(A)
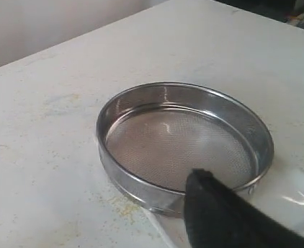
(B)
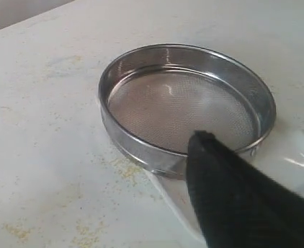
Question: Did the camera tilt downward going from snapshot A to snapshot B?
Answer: yes

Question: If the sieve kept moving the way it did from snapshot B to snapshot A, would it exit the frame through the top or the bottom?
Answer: the bottom

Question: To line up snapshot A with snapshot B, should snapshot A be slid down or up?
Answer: up

